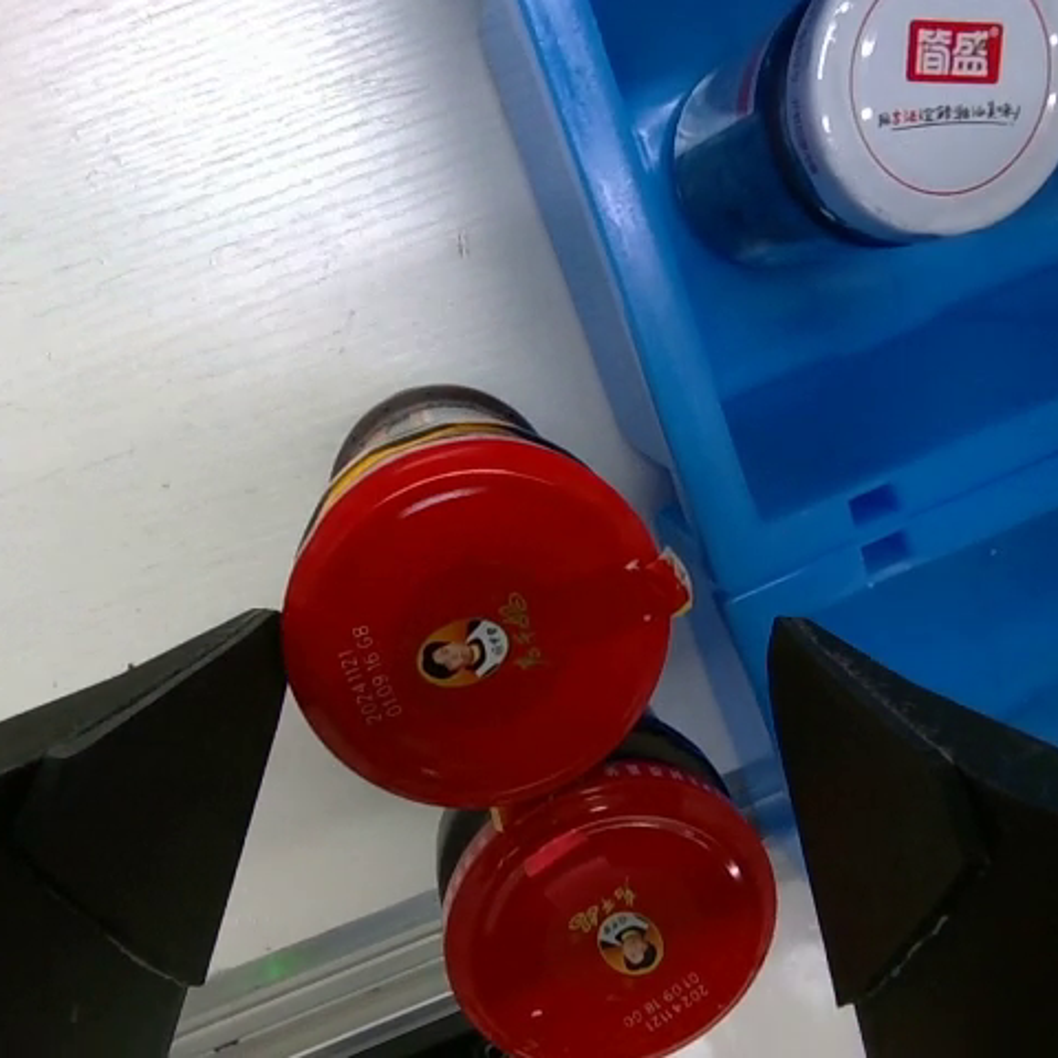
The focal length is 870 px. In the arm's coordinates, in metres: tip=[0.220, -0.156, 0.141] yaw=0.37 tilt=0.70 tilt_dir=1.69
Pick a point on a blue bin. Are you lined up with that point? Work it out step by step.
Blue bin: at (970, 452)
Going straight down, the gripper lands at: (523, 634)
Gap right in the image ≈ 0.098 m
Gap up in the image ≈ 0.028 m
Image right, in the arm's axes = (cos(yaw), sin(yaw)) = (cos(0.37), sin(0.37)) = (0.932, 0.362)
Image up, in the arm's axes = (-sin(yaw), cos(yaw)) = (-0.362, 0.932)
Move = gap right · image right + gap up · image up = 0.098 · (0.932, 0.362) + 0.028 · (-0.362, 0.932) = (0.081, 0.062) m
New position = tip + move = (0.220, -0.156) + (0.081, 0.062) = (0.301, -0.094) m
Length of the move = √(0.081² + 0.062²) = 0.102 m
Lined up (within 0.02 m)? 0.102 ≥ 0.02, so no
